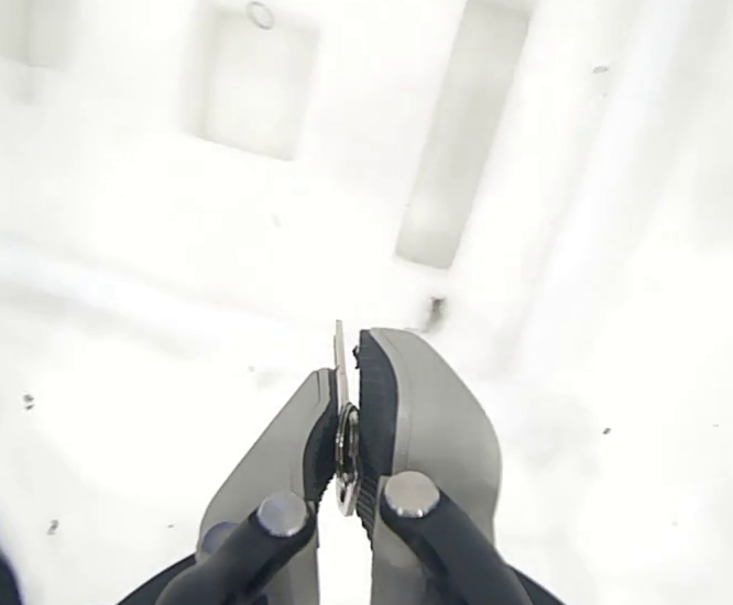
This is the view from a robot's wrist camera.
1. Identify the one closer to the camera: point column 267, row 8 or point column 188, row 537.
Point column 267, row 8
2. How much distance separates the camera from point column 95, row 331, in centimeters? No need to be exact. Spell it out.
Twenty-seven centimetres
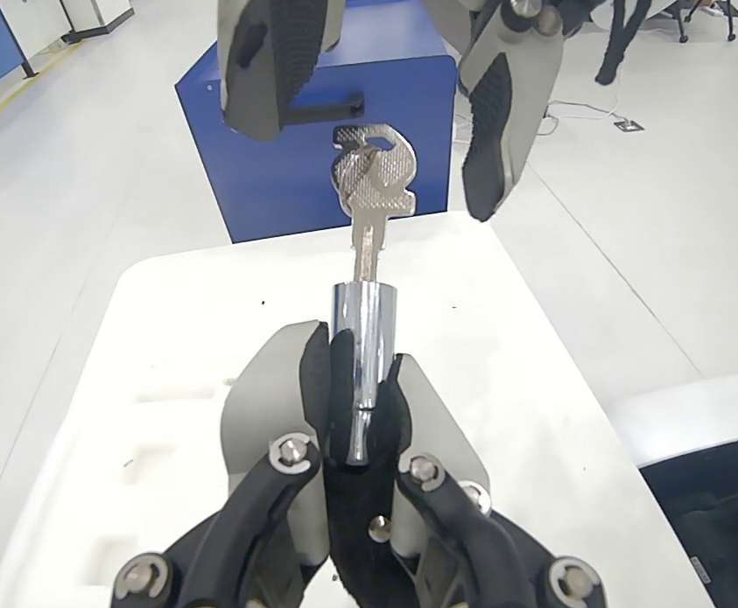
3. Identify the one closer to the camera: the lock at column 362, row 314 or the bench at column 175, row 314.
The lock
4. How much distance separates the camera from the key at column 377, row 183, in centimeters? No need to be exact. Spell it out.
Fourteen centimetres
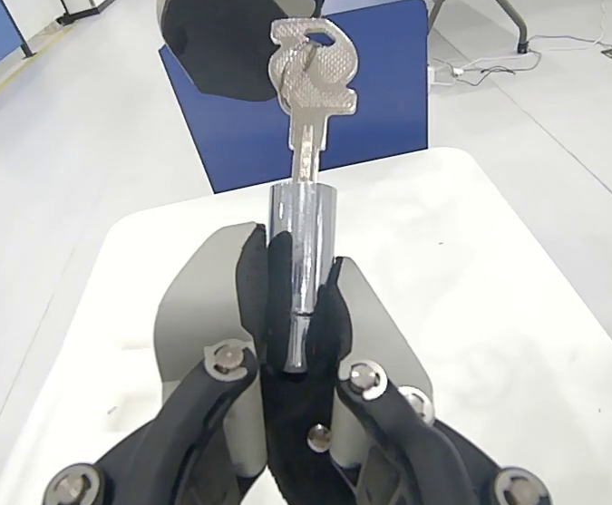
5. Identify the one closer to the camera: point column 29, row 113 or the lock at column 306, row 235.
The lock at column 306, row 235
6. How much distance separates the camera from the key at column 315, row 81, in centimeters? No need to be exact. Spell it out.
Thirteen centimetres
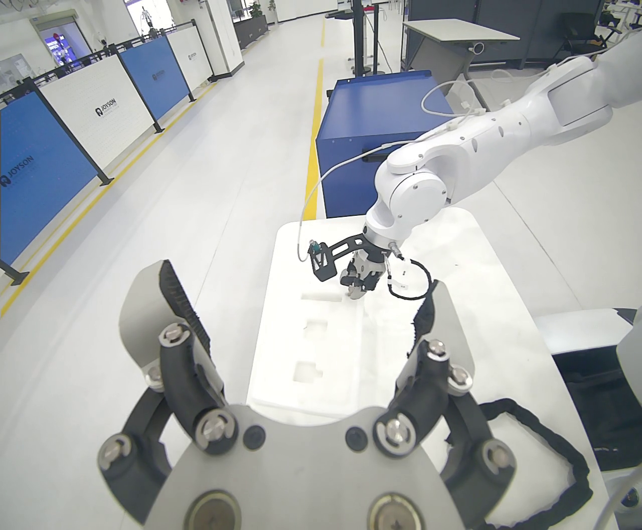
7. Identify the one closer to the camera: the blue cabinet at column 375, row 141 or point column 526, row 58.
The blue cabinet at column 375, row 141
8. How much distance separates the camera from point column 276, row 300, in centimeters? No need to be exact. Spell it out.
Sixty centimetres
